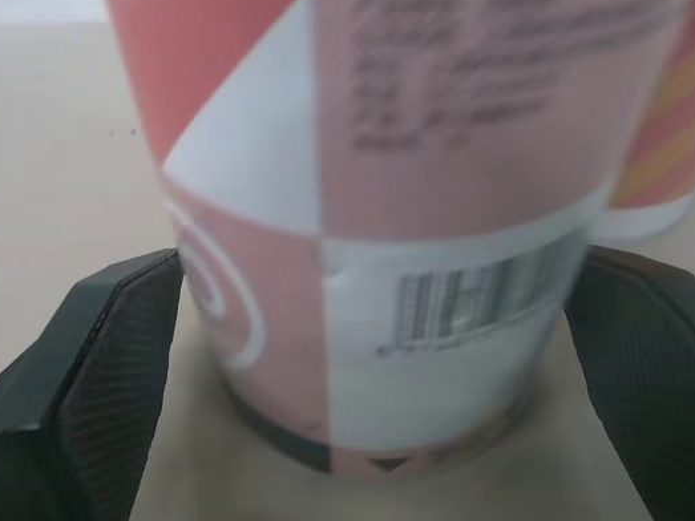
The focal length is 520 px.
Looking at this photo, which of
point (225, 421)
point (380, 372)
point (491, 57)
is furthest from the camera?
point (225, 421)

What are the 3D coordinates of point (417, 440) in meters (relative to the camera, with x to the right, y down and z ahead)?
(0.010, 0.026, 0.077)

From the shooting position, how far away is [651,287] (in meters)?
0.072

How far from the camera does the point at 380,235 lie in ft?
0.177

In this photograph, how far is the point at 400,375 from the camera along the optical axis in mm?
66

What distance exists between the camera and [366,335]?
6.1cm

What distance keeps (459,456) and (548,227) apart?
4.3 centimetres

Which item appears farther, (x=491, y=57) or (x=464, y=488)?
(x=464, y=488)

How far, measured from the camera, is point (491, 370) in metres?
0.071

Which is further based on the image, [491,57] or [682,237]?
[682,237]

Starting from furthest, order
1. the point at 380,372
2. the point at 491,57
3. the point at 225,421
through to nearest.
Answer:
the point at 225,421
the point at 380,372
the point at 491,57

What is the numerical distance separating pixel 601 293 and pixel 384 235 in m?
0.044

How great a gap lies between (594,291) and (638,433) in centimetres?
2.1

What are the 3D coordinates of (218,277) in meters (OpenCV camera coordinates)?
(-0.016, 0.002, 0.065)

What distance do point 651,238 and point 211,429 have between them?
0.340ft

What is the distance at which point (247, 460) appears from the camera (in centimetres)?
8.8

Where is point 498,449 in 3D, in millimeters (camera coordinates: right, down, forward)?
(25, 31, 87)

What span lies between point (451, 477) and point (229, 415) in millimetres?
39

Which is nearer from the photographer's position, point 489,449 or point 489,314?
point 489,314

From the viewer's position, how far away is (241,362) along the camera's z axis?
2.97 inches

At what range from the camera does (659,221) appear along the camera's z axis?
12.2cm

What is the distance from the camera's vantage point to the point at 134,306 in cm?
7.3
